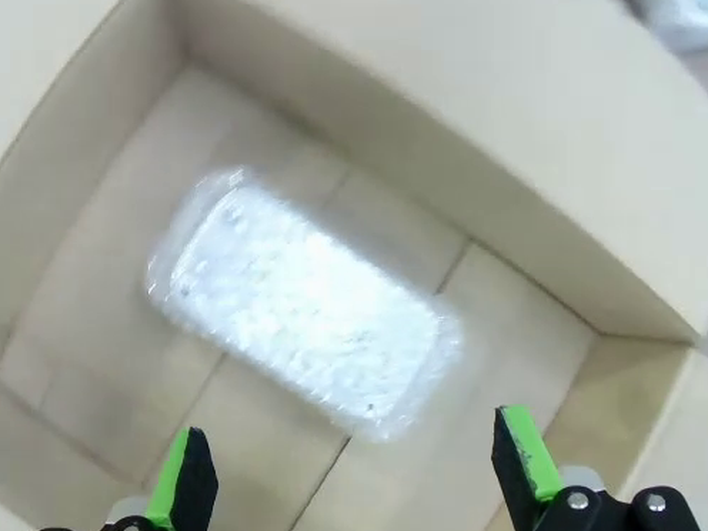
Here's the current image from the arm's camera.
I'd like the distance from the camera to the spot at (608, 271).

About 255 mm from the camera.

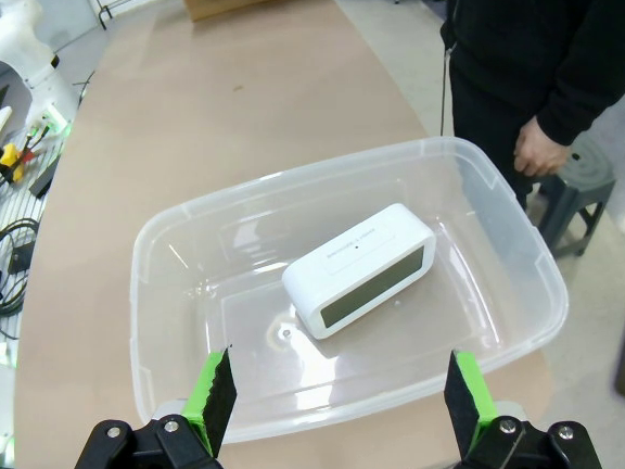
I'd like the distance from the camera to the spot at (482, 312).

About 351 mm from the camera.

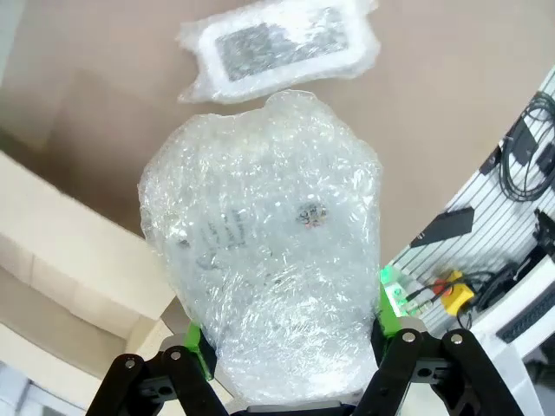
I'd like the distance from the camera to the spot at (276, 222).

About 96 mm from the camera.

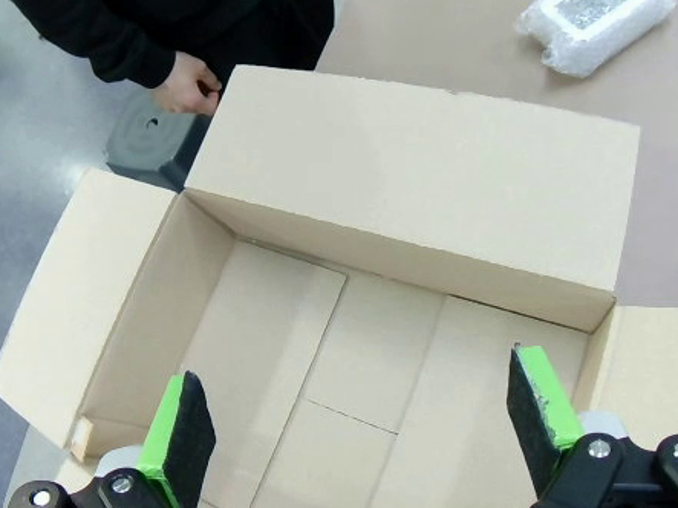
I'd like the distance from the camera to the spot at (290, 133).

About 430 mm from the camera.

